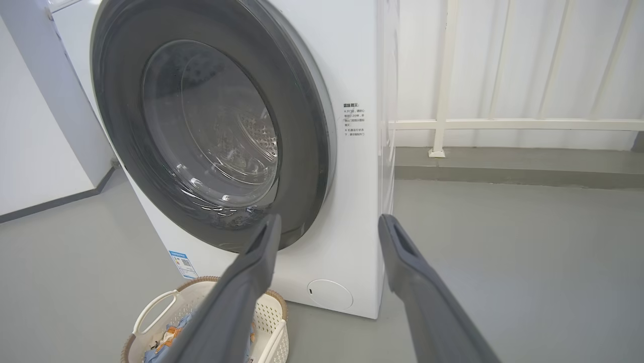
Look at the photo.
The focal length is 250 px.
### Is the distance from the camera to the spot at pixel (x=175, y=313) greater than the distance to the spot at pixel (x=565, y=252)?
[a] No
[b] Yes
a

### Distance between the spot at pixel (x=175, y=313) and the spot at pixel (x=335, y=347) please
[a] 185 mm
[b] 100 mm
[c] 343 mm
c

### Estimate depth: the spot at pixel (x=87, y=110).
[a] 658 mm
[b] 1388 mm
[c] 312 mm
b

### Estimate the true distance between the spot at pixel (x=565, y=252) and the spot at pixel (x=87, y=110).
[a] 2240 mm
[b] 4600 mm
[c] 9446 mm
a

### Tell which is farther away: the spot at pixel (x=496, y=173) or the spot at pixel (x=335, y=347).
[a] the spot at pixel (x=335, y=347)
[b] the spot at pixel (x=496, y=173)
b

